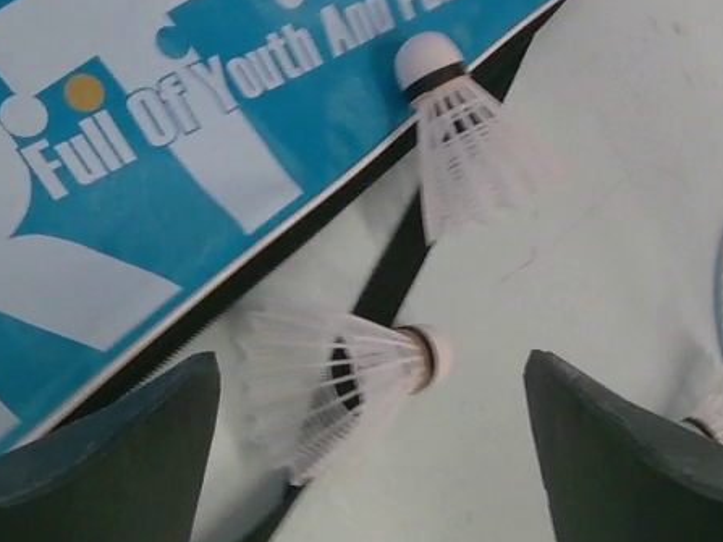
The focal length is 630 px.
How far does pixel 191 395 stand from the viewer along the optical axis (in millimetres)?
129

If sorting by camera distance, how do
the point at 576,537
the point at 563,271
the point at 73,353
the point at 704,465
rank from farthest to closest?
the point at 563,271
the point at 73,353
the point at 576,537
the point at 704,465

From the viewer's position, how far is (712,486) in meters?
0.072

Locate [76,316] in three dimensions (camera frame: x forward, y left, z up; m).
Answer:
(0.191, 0.085, -0.014)

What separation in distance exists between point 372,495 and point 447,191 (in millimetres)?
124

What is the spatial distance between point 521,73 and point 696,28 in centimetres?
17.1

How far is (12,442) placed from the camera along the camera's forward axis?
6.94 inches

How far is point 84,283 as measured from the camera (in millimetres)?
194

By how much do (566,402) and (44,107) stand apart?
0.175m

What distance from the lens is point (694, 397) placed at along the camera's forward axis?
354 millimetres

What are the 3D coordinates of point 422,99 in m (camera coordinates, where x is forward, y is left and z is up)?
(0.247, -0.024, 0.067)

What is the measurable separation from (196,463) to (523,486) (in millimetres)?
197

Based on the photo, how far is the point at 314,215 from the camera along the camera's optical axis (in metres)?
0.243

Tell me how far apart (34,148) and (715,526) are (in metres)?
0.199

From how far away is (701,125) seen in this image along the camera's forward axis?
0.393m

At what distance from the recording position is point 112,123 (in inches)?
8.09

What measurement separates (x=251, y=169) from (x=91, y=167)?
0.052 m

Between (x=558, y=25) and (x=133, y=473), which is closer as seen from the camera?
(x=133, y=473)

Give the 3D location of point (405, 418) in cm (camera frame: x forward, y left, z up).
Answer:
(26.1, -1.8, -6.1)

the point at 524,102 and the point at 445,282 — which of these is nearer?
the point at 445,282

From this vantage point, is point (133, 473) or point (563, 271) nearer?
point (133, 473)

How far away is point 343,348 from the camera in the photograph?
23.9 cm

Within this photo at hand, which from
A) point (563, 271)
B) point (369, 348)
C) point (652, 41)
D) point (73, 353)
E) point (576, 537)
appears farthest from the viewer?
point (652, 41)
